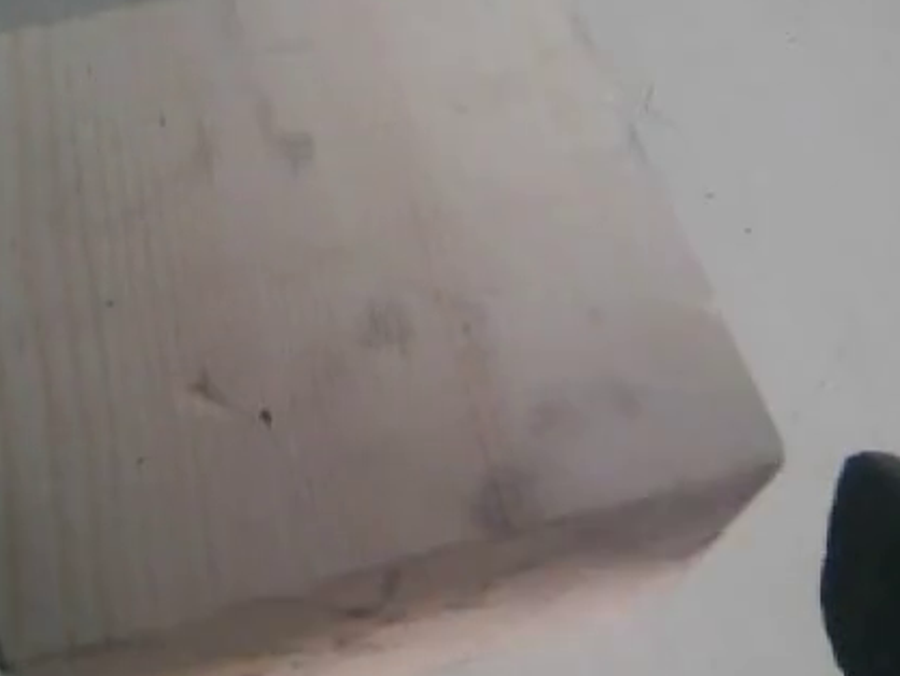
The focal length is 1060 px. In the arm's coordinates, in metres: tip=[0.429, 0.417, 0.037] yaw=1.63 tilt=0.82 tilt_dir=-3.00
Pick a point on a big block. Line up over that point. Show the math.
Big block: at (345, 298)
Going straight down, the gripper lands at: (399, 513)
Error right in the image ≈ -0.006 m
Error up in the image ≈ 0.020 m
Image right, in the arm's axes = (cos(yaw), sin(yaw)) = (cos(1.63), sin(1.63)) = (-0.059, 0.998)
Image up, in the arm's axes = (-sin(yaw), cos(yaw)) = (-0.998, -0.059)
Move = error right * image right + error up * image up = -0.006 * (-0.059, 0.998) + 0.020 * (-0.998, -0.059) = (-0.020, -0.007) m
Goal = tip + move = (0.429, 0.417) + (-0.020, -0.007) = (0.409, 0.410) m
Length of the move = sqrt((-0.020)^2 + (-0.007)^2) = 0.021 m
Lined up already (within 0.02 m)? 0.021 >= 0.02, so no
